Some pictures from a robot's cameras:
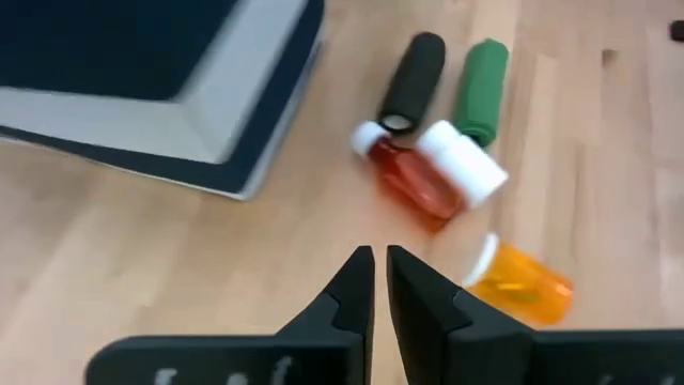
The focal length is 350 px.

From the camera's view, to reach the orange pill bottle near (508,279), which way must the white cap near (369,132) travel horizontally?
right

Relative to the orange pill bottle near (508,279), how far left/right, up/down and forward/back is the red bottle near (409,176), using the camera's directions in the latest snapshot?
left by 0.065m, then up by 0.076m, then forward by 0.032m

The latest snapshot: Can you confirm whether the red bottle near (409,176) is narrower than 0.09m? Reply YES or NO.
YES

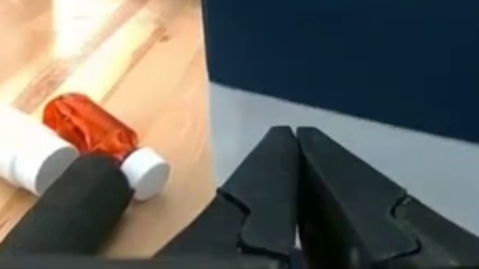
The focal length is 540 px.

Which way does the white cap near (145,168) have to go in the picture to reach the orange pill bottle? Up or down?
up

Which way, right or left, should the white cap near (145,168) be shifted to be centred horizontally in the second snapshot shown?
right

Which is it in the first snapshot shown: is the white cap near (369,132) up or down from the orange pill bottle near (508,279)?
up

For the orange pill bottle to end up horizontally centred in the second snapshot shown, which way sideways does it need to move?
right

